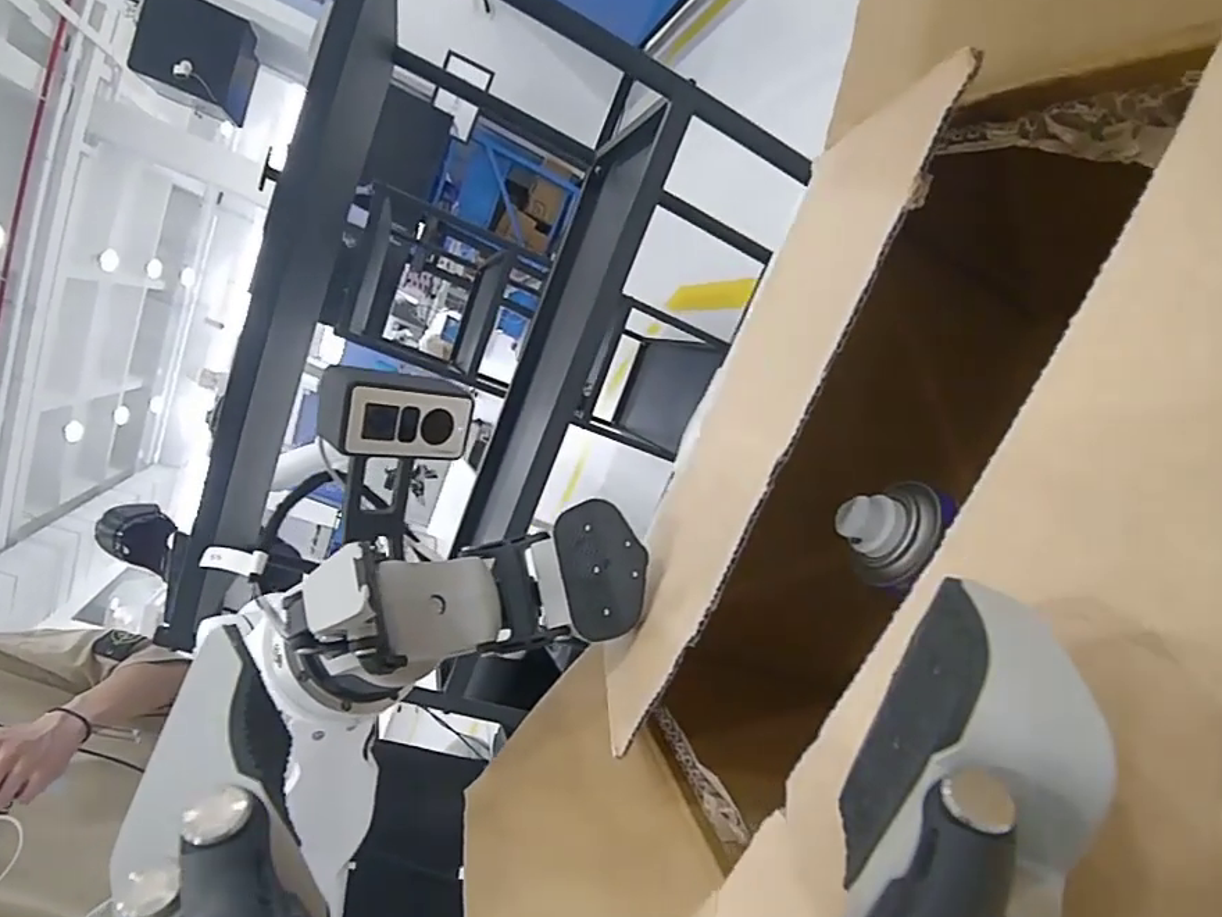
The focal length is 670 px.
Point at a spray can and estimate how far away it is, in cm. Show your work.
Position in the image: (890, 525)
Edges: (859, 572), (918, 482)
Apparent size = √((918 − 859)² + (572 − 482)²) = 108 px
True size ≈ 4.0 cm
Distance = focal length × true size / apparent size = 670 × 4.0 / 108 = 24.8 cm
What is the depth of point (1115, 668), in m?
0.112
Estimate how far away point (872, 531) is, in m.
0.247
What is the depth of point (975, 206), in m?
0.235
